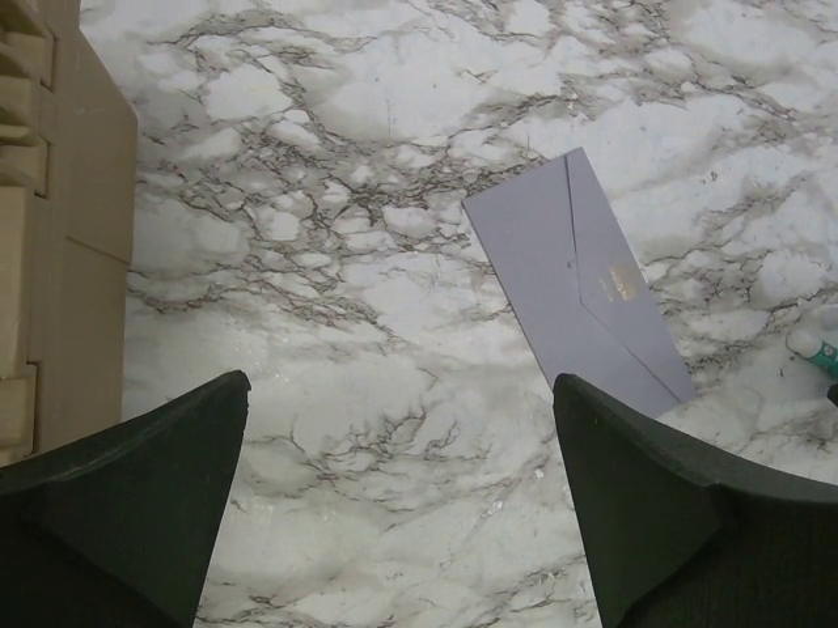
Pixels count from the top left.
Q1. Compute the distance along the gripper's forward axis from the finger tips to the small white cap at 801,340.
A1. 18.8 centimeters.

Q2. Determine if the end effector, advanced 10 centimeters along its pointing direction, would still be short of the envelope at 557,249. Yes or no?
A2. Yes.

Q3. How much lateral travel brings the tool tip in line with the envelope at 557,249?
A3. Right: 11.1 centimeters.

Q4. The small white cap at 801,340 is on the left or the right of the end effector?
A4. Right.

